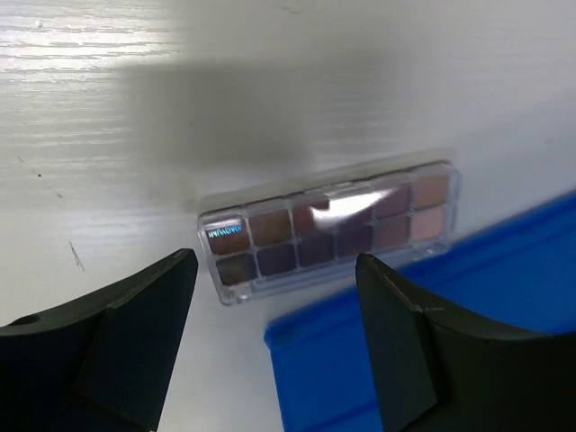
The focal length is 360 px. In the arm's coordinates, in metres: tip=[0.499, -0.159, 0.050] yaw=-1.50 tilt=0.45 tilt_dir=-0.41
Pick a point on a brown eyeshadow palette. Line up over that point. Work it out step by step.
Brown eyeshadow palette: pixel (302, 238)
Where the gripper would land: (264, 229)
Error right in the image: about 0.020 m
Error up in the image: about -0.007 m
Image right, in the arm's axes = (cos(yaw), sin(yaw)) = (cos(-1.50), sin(-1.50)) = (0.071, -0.997)
Image up, in the arm's axes = (-sin(yaw), cos(yaw)) = (0.997, 0.071)
Move = error right * image right + error up * image up = 0.020 * (0.071, -0.997) + (-0.007) * (0.997, 0.071) = (-0.006, -0.020) m
Goal = tip + move = (0.499, -0.159) + (-0.006, -0.020) = (0.493, -0.179) m
Length of the move = sqrt((-0.006)^2 + (-0.020)^2) = 0.021 m
Lined up before the move (within 0.02 m)? 0.021 >= 0.02, so no
